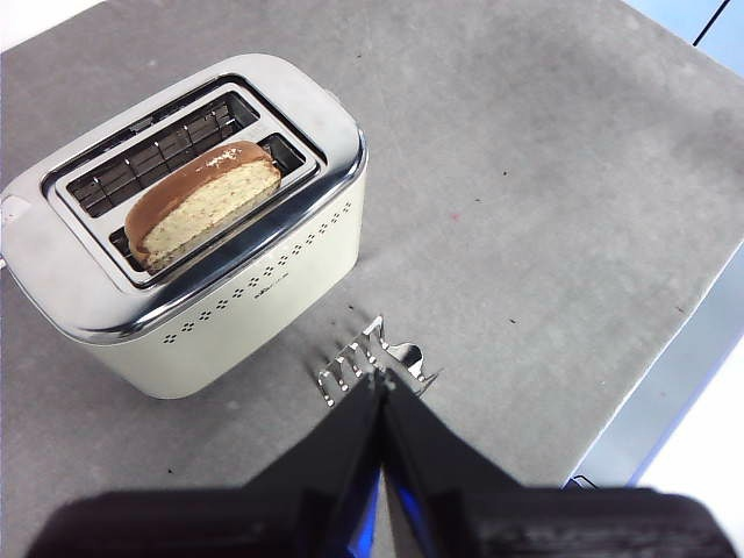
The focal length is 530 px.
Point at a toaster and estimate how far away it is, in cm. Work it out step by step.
Location: (171, 328)
Opposite edges: (50, 321), (353, 119)
Span in pixels = sqrt((353 - 50)^2 + (321 - 119)^2) = 364 px
Real span ≈ 25.0 cm
Distance from the camera = focal length * real span / span in pixels = 530 * 25.0 / 364 = 36.4 cm
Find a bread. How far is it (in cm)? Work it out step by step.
Location: (234, 177)
Opposite edges: (129, 246), (268, 153)
Span in pixels = sqrt((268 - 129)^2 + (246 - 153)^2) = 167 px
Real span ≈ 10.0 cm
Distance from the camera = focal length * real span / span in pixels = 530 * 10.0 / 167 = 31.7 cm
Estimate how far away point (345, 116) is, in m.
0.412
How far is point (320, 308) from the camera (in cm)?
53.2
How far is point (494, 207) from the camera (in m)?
0.602
